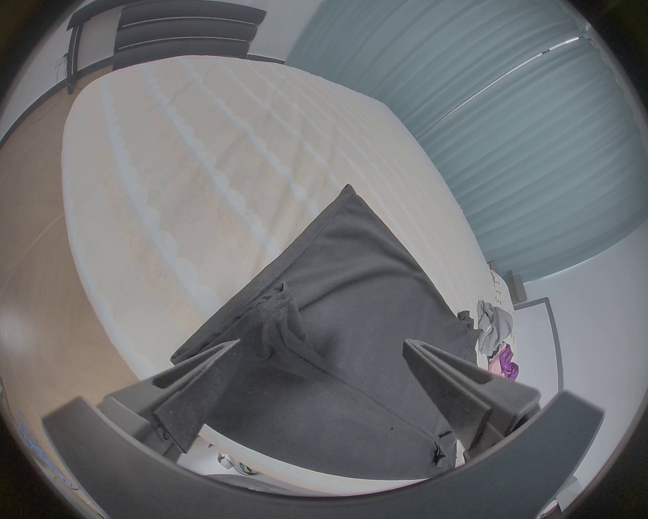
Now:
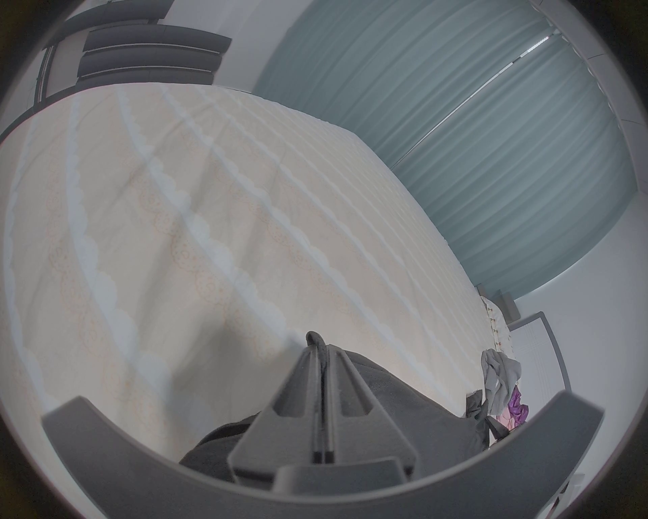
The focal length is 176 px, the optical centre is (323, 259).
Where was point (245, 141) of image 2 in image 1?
[314, 108]
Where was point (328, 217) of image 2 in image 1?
[364, 158]
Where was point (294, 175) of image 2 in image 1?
[344, 132]
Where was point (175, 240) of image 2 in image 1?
[299, 148]
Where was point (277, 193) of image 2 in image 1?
[337, 140]
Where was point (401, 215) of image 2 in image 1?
[417, 174]
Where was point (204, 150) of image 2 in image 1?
[296, 111]
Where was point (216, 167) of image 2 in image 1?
[305, 121]
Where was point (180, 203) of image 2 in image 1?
[296, 134]
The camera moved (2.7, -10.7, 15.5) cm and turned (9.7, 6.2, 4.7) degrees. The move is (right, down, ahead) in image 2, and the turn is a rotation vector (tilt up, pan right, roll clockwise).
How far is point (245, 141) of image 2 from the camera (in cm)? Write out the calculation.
In image 1: (314, 108)
Lens distortion: too large to triangulate
Estimated depth ≈ 20.6 cm
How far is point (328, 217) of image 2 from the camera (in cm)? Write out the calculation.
In image 1: (364, 158)
Lens distortion: too large to triangulate
Estimated depth ≈ 22.7 cm
